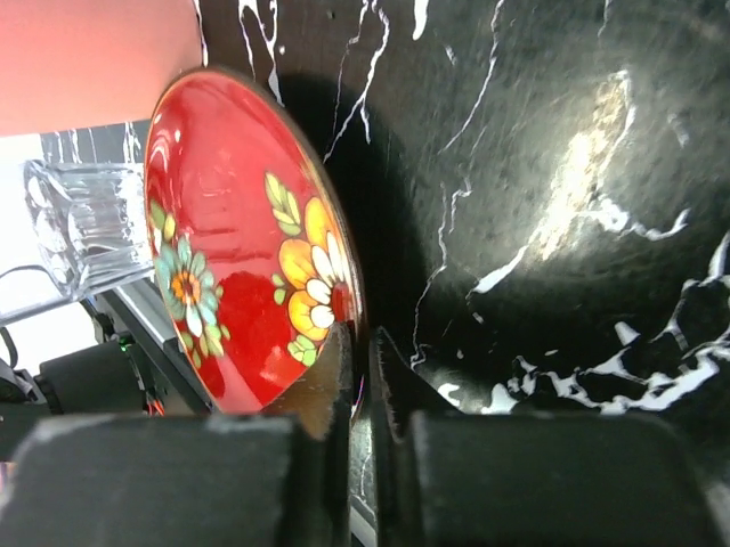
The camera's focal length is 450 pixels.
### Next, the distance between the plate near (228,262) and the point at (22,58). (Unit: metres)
Looks like 0.096 metres.

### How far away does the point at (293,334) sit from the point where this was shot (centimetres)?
Somewhere near 17.8 centimetres.

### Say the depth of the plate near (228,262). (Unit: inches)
7.7 inches or so.

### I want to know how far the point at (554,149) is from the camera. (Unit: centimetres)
Roughly 9.7 centimetres from the viewpoint.

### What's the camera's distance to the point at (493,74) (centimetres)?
About 10.3 centimetres from the camera.

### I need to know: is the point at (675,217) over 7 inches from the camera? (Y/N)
N

